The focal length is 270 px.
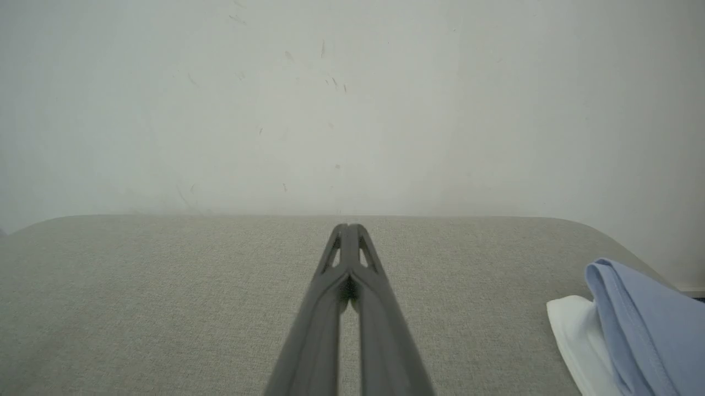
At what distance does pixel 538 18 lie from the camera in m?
0.416

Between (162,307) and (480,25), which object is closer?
(162,307)

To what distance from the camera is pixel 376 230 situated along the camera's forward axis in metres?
0.402

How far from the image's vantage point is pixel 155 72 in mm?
528

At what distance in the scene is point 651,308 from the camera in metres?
0.191

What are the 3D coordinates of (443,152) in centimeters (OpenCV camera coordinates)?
(18.4, -8.9, 53.7)

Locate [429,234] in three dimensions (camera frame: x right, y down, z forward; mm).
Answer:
(112, 54, 384)

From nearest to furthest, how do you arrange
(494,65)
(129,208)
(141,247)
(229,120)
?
(141,247) → (494,65) → (229,120) → (129,208)

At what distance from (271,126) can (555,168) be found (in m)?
0.571

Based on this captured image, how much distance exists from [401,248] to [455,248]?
6.9 centimetres

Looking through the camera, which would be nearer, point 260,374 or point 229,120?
point 260,374

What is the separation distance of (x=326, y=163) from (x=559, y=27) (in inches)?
18.27

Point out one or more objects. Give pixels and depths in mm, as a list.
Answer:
- garment [645, 325]: 185 mm

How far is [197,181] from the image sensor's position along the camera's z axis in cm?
64.1

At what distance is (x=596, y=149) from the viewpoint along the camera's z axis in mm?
498

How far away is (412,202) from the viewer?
59.7 cm

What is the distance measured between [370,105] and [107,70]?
545 millimetres

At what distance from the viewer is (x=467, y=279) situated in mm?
294
